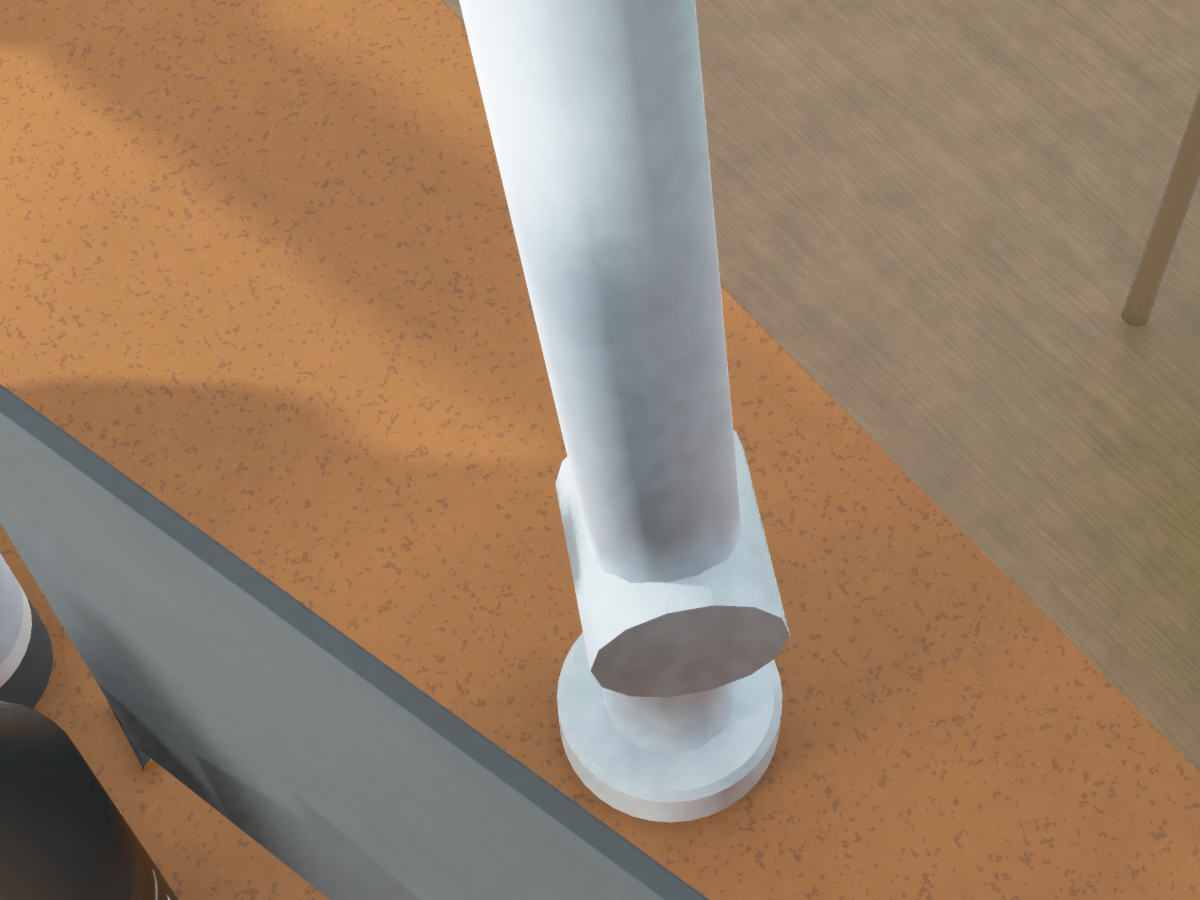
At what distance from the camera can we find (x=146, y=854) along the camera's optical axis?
32.85 inches

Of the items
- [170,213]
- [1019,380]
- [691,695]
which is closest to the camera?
[691,695]

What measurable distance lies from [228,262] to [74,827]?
0.49 meters

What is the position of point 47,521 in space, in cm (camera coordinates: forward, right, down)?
(62.8, -17.7, 2.3)

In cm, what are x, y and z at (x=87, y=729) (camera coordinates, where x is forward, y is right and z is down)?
(99.9, -26.1, 14.3)

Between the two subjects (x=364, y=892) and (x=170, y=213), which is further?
(x=170, y=213)

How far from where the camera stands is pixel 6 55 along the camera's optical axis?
4.064 feet

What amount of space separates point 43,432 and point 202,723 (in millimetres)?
183

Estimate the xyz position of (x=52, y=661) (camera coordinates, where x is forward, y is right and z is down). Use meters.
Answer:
(1.019, -0.285, 0.110)

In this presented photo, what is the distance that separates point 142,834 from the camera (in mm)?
969

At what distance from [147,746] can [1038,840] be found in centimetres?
42.9

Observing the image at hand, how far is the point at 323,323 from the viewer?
1.12 metres

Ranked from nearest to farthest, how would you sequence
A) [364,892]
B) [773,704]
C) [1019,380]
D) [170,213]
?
[364,892]
[773,704]
[170,213]
[1019,380]

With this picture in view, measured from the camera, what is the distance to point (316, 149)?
46.91 inches

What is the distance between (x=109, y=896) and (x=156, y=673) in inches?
4.95

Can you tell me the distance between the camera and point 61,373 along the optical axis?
1112 mm

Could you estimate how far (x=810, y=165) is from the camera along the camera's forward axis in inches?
83.86

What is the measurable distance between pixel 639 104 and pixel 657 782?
0.47 m

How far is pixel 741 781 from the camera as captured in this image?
37.21 inches

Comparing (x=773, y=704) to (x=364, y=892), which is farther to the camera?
(x=773, y=704)

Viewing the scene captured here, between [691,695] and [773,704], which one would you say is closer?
[691,695]

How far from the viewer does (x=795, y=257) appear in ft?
6.78

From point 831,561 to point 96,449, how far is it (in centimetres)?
40.9
